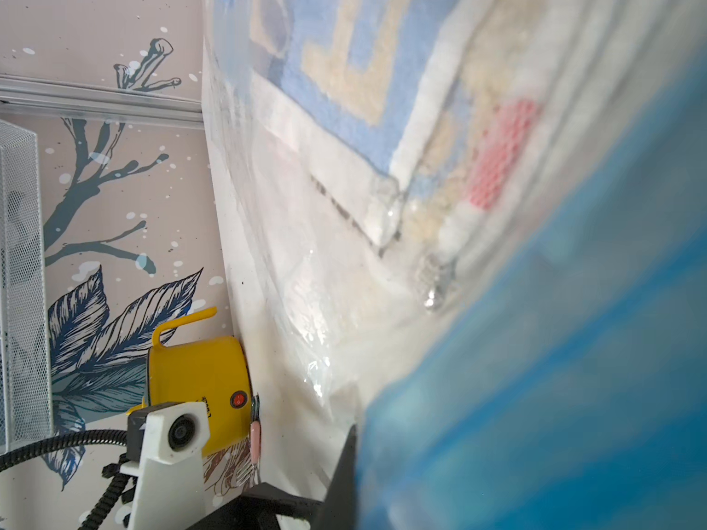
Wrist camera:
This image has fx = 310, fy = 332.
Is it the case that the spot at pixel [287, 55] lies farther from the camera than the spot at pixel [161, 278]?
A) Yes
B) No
B
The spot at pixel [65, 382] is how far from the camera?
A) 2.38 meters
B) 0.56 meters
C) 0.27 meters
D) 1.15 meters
B
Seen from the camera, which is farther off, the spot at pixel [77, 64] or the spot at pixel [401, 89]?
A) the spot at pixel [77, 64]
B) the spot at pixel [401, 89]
A
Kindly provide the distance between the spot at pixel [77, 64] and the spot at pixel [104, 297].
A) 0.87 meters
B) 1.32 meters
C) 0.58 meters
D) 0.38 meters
D
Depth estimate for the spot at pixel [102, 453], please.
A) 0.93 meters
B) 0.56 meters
B
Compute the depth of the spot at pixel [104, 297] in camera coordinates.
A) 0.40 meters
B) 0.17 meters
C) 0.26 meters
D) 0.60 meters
D
